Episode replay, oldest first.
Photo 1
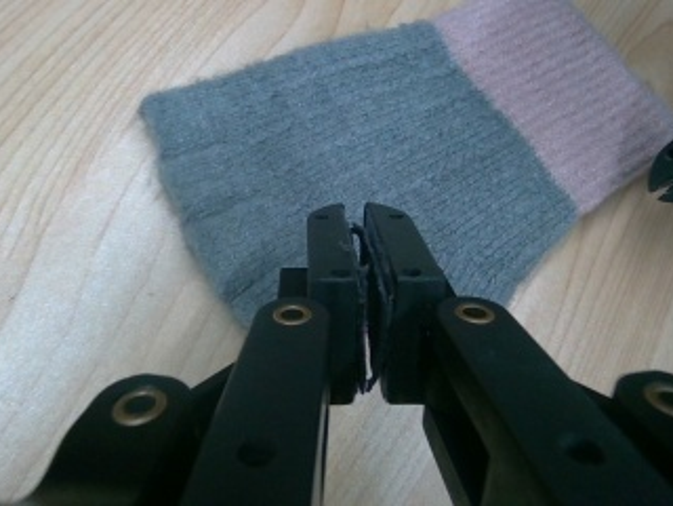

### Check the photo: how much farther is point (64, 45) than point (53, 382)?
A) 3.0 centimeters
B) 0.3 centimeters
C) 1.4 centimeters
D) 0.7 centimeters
A)

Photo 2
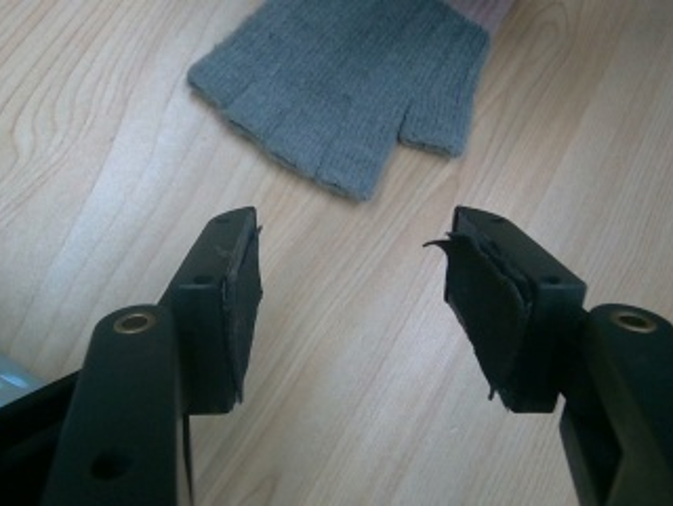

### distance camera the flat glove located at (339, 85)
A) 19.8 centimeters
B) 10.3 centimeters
A)

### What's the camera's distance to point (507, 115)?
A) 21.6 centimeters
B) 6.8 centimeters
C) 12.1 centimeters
A)

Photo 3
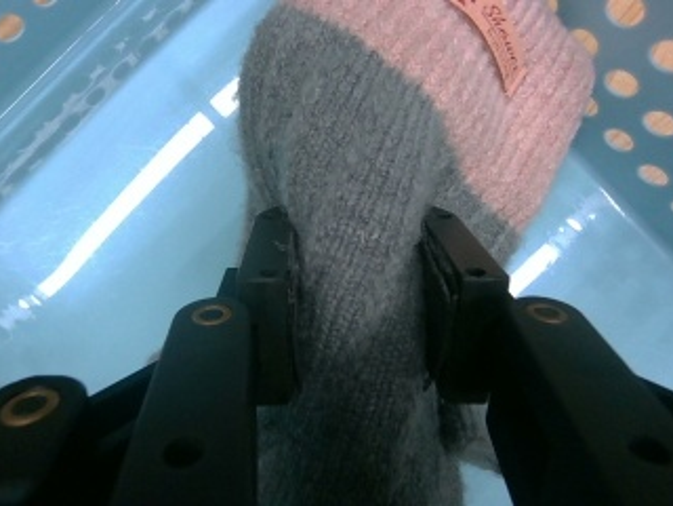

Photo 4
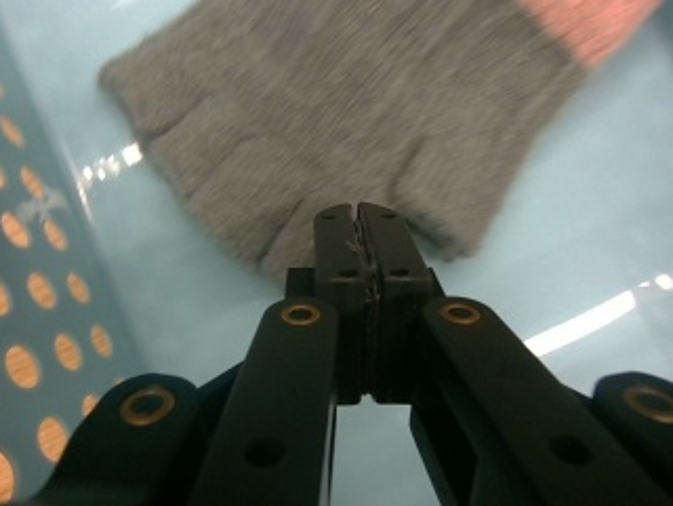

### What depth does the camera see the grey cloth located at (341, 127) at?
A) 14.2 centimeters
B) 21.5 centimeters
A)

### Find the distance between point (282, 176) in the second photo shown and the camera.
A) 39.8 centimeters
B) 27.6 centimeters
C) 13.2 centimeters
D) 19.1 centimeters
D)

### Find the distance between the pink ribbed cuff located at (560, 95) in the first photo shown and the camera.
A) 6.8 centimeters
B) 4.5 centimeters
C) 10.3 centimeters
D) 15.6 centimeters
D)

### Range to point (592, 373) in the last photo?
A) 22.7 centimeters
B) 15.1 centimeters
B)

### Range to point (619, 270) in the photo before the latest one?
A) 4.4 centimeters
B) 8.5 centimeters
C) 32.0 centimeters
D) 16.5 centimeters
D)

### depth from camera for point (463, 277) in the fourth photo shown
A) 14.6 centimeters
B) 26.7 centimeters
A)

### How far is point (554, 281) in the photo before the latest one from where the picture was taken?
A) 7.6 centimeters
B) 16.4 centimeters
B)

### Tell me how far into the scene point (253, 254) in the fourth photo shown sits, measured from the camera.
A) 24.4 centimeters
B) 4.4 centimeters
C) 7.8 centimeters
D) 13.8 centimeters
D)

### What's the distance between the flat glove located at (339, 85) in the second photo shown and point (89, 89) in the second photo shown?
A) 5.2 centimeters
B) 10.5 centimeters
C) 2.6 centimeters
B)

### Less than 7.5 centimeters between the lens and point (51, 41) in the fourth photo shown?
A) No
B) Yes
A)

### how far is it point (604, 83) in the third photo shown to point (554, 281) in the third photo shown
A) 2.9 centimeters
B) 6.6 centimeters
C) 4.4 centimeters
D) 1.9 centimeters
B)

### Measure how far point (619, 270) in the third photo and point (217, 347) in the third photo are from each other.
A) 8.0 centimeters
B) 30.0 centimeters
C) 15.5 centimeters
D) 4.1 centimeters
C)

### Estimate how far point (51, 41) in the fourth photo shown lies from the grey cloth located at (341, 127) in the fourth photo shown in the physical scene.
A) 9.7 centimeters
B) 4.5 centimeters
A)

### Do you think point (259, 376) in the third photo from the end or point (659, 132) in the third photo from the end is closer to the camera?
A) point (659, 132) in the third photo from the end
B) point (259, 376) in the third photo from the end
B)

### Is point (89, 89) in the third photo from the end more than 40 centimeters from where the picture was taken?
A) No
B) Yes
A)

